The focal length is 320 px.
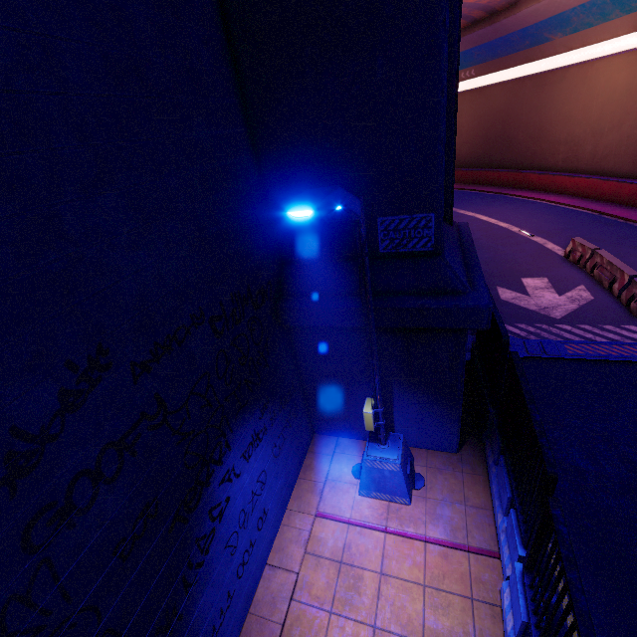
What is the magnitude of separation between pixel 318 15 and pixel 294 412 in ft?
21.9

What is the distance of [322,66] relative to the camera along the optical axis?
4445mm

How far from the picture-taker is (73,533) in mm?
2678

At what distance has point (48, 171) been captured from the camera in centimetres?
248

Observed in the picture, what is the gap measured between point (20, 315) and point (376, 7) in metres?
5.09

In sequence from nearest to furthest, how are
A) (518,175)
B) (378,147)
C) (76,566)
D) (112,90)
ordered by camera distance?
(76,566) → (112,90) → (378,147) → (518,175)

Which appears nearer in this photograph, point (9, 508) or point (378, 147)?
point (9, 508)

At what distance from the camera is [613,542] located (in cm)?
541

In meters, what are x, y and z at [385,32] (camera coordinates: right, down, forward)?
(0.86, -3.65, 4.07)

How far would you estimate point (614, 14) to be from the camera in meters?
17.0

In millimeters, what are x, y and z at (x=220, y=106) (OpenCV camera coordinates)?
(-1372, -2974, 4457)

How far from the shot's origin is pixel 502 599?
190 inches

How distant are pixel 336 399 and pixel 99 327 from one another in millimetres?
5329

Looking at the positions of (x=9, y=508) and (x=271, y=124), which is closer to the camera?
(x=9, y=508)

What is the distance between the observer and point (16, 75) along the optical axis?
2.28m

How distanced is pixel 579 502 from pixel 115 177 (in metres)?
8.89

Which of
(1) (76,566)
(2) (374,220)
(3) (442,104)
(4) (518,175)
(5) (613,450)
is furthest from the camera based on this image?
(4) (518,175)

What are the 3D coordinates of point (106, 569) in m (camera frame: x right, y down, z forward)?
(-1.97, 2.33, 2.96)

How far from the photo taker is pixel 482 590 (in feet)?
16.5

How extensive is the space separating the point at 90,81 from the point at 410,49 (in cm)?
370

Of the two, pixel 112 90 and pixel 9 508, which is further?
pixel 112 90

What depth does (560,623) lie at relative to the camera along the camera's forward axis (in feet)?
10.0

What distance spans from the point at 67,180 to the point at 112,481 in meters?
2.70
